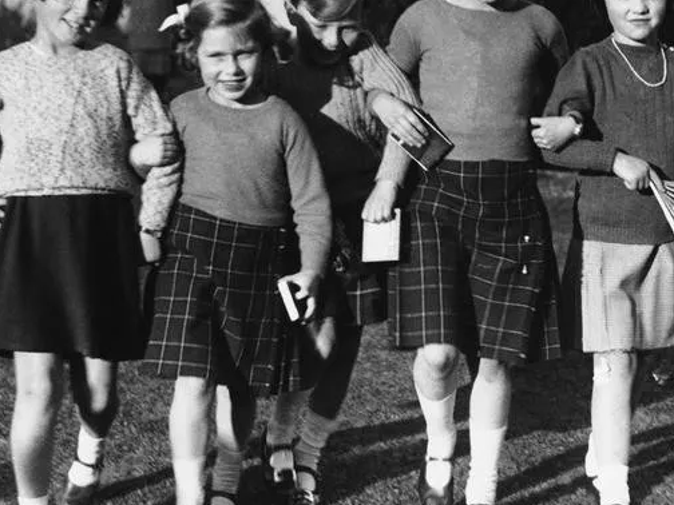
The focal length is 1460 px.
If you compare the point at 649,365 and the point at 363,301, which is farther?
the point at 649,365

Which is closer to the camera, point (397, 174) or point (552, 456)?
point (397, 174)

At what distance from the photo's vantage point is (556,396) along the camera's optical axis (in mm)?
4891

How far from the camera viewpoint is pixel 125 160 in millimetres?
3414

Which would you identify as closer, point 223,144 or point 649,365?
point 223,144

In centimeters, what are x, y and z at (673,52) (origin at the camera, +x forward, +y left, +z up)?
(369, -86, 51)

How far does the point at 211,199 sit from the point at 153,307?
30 centimetres

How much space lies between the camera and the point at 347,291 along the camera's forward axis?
3.72m

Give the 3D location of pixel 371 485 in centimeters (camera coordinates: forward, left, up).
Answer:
(400, -9, -63)

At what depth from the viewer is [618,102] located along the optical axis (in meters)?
3.60

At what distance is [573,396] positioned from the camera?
4.90 metres

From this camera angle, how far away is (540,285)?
11.9ft

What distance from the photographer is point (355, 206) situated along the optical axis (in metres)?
3.72

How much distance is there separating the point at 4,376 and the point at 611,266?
2.13 metres

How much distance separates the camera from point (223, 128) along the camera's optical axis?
11.3 feet

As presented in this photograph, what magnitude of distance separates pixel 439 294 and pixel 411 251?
13 centimetres

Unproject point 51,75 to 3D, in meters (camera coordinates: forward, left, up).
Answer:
(3.32, 0.65, 0.40)

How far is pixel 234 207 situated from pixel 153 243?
8.2 inches

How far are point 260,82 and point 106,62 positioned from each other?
375 mm

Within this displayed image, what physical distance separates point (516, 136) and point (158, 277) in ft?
3.09

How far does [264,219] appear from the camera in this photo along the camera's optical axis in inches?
137
